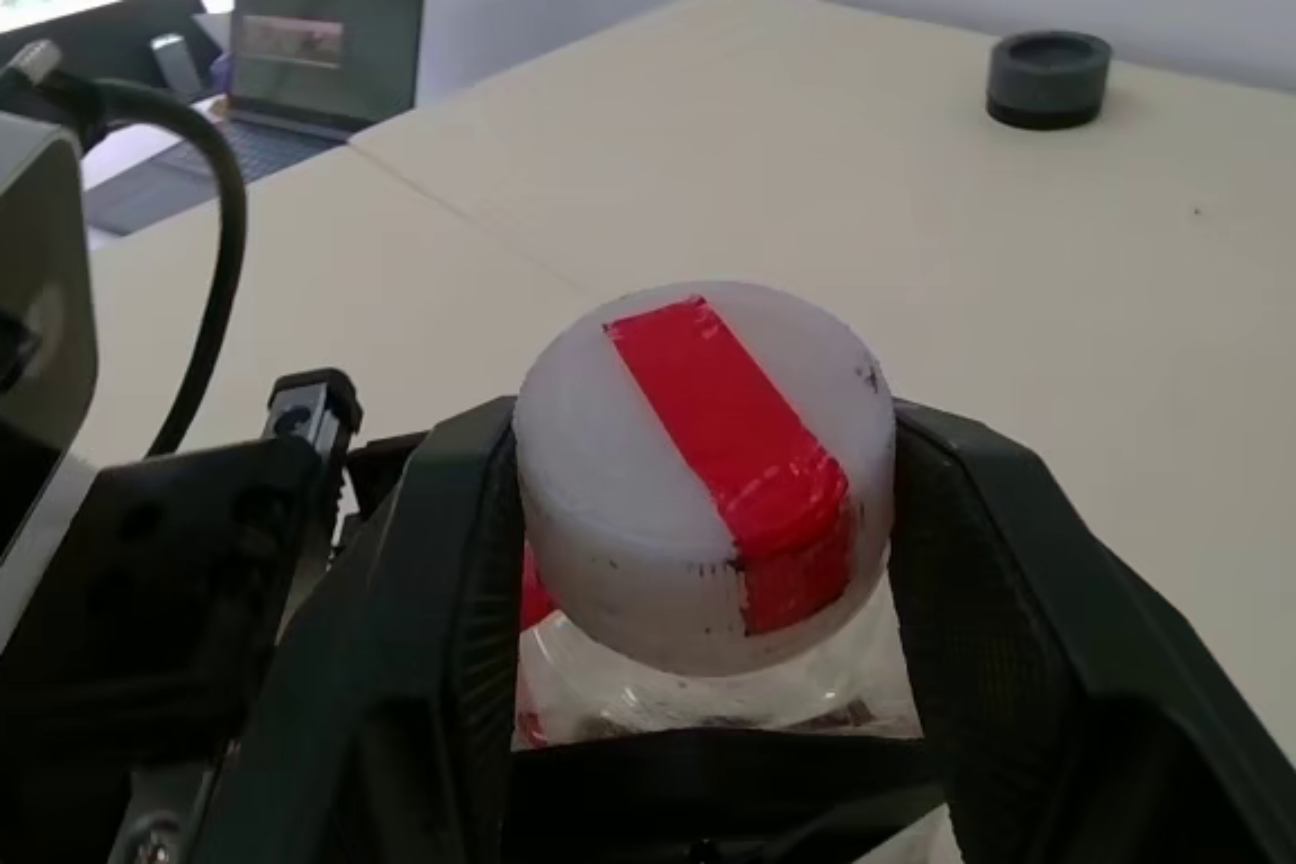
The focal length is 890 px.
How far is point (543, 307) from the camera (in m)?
0.43
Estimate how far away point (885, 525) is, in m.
0.08
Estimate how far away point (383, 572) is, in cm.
7.0
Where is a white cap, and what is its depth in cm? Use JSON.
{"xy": [705, 471], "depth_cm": 7.8}
